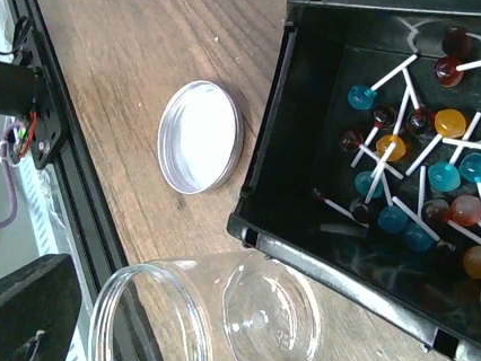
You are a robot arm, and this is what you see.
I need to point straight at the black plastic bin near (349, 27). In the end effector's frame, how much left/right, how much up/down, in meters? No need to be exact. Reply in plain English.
The sideways and vertical offset from the gripper's axis to the black plastic bin near (349, 27) is 0.03 m right and 0.02 m up.
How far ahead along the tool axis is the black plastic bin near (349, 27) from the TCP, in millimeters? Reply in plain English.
The along-axis distance from the fingertips to the black plastic bin near (349, 27) works out to 147 mm.
